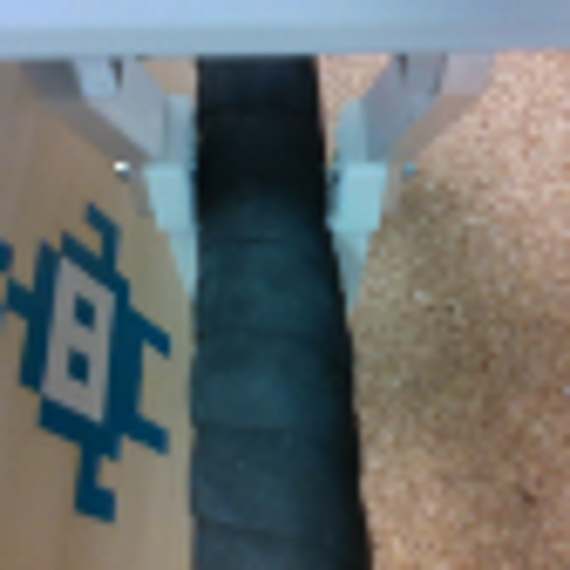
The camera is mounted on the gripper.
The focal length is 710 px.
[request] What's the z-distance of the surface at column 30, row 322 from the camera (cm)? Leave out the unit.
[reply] 17.6
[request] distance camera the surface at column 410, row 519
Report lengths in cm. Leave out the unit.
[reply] 25.7
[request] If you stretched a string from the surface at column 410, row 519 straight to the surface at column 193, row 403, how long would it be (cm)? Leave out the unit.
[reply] 15.8
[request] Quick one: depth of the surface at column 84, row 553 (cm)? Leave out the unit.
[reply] 17.6
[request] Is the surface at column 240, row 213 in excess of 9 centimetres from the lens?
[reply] yes
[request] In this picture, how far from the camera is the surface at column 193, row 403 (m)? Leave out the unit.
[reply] 0.125
